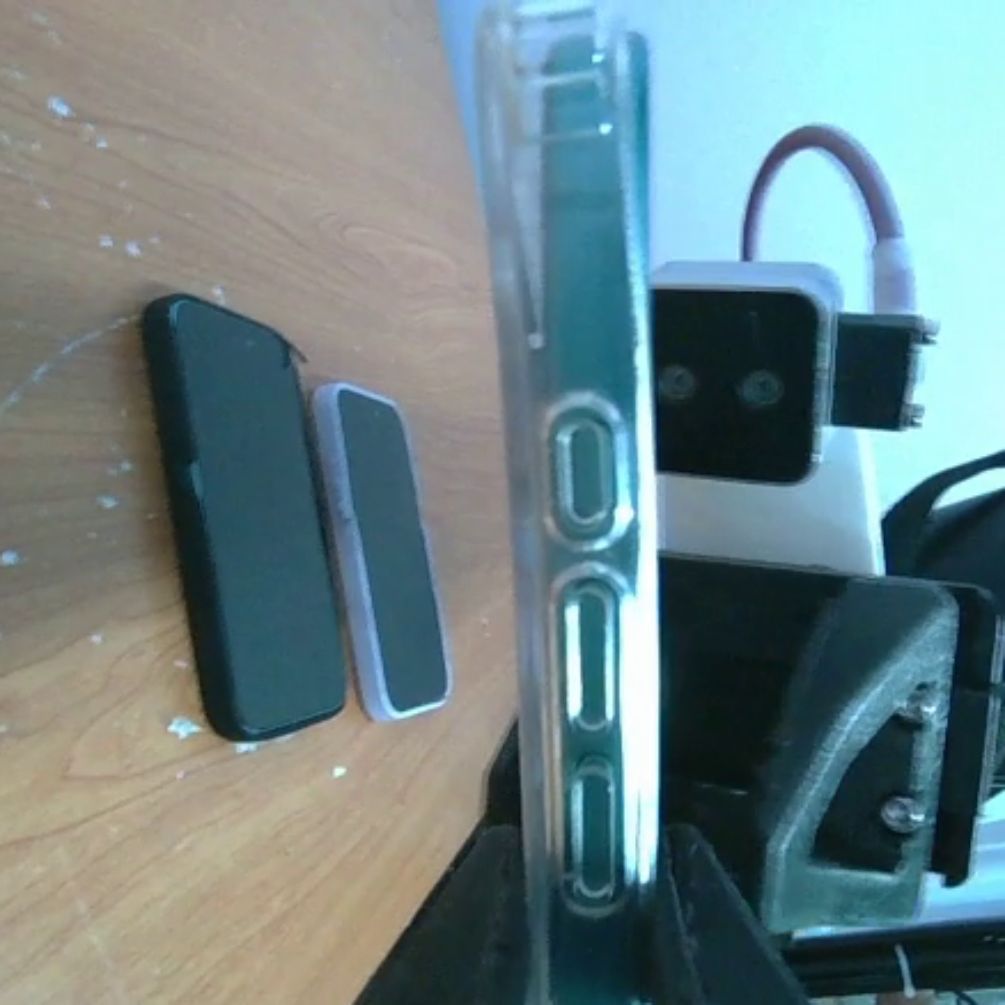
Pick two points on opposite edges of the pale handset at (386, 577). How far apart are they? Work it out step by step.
Actual size ≈ 15.0 cm
Edge pixels: (354, 387), (410, 715)
Size in the image = √((410 - 354)² + (715 - 387)²) = 333 px
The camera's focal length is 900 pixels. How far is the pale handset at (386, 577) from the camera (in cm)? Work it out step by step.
Distance = focal length × actual size / size in the image = 900 × 15.0 / 333 = 40.5 cm
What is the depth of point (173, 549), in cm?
28.5
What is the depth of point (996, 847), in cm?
43.4
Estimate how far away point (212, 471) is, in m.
0.29
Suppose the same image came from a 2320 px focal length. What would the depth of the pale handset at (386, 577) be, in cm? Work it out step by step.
Distance = focal length × actual size / size in the image = 2320 × 15.0 / 333 = 104.5 cm
